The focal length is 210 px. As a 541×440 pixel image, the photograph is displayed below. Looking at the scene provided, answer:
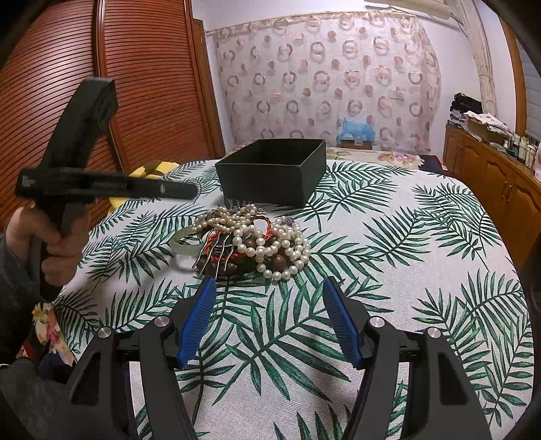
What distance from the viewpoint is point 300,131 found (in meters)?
2.009

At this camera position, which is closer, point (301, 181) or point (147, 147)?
point (301, 181)

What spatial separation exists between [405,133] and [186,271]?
2.194 m

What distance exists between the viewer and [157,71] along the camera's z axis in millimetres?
787

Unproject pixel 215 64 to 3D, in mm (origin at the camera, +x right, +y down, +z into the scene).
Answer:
(-615, -1856, 1761)

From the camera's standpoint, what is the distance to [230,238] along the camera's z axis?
175 mm

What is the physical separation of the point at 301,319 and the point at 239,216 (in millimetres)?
108

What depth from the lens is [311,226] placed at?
0.230 m

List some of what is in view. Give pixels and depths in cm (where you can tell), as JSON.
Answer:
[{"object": "pale green bangle", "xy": [186, 242]}, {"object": "slatted wooden door", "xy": [144, 84], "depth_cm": 75.0}, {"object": "table", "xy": [360, 225], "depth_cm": 21.7}]

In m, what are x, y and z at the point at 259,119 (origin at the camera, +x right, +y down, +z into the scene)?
(-0.114, -1.194, 2.078)

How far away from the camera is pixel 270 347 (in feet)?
0.420

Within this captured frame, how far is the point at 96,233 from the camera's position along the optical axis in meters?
0.305

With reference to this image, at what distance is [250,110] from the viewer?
203.9 centimetres

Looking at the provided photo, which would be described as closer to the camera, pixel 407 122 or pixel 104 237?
pixel 104 237

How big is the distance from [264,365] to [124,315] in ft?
0.475

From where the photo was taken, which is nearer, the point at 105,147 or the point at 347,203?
the point at 347,203

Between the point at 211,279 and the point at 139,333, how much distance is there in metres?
0.056

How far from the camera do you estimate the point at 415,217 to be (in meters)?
0.211
